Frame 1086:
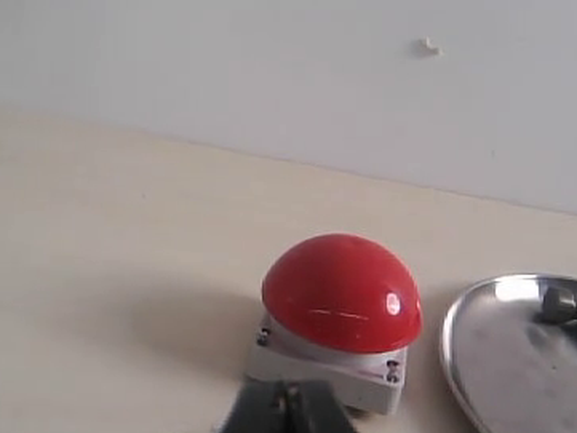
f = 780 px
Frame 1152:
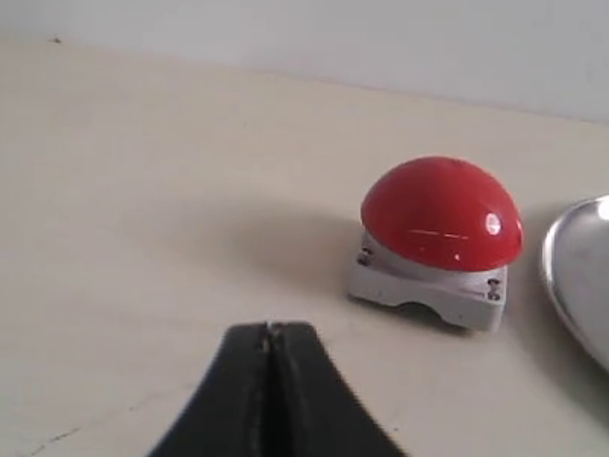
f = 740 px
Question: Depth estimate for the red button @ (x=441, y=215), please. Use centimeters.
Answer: Roughly 35.8 centimetres from the viewpoint.

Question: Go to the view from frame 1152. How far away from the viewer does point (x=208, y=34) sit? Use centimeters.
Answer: 64.7 centimetres, roughly.

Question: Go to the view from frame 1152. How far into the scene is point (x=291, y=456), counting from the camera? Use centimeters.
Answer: It's 8.4 centimetres away.

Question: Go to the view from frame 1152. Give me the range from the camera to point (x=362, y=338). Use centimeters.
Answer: Approximately 40.1 centimetres.

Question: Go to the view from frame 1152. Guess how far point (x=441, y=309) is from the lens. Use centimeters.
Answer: Around 38.4 centimetres.

